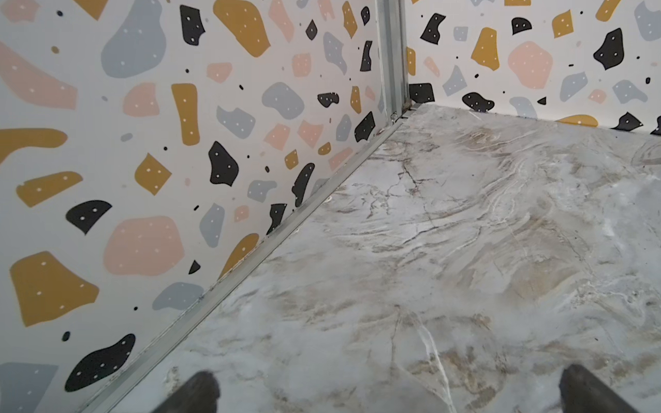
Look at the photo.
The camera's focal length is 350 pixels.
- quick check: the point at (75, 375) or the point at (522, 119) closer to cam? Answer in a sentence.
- Of the two, the point at (75, 375) and the point at (522, 119), the one nearest the camera is the point at (75, 375).
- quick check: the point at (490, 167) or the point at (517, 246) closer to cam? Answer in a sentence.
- Of the two, the point at (490, 167) and the point at (517, 246), the one nearest the camera is the point at (517, 246).
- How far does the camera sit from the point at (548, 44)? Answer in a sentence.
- The point at (548, 44) has a depth from the camera of 15.9 inches.
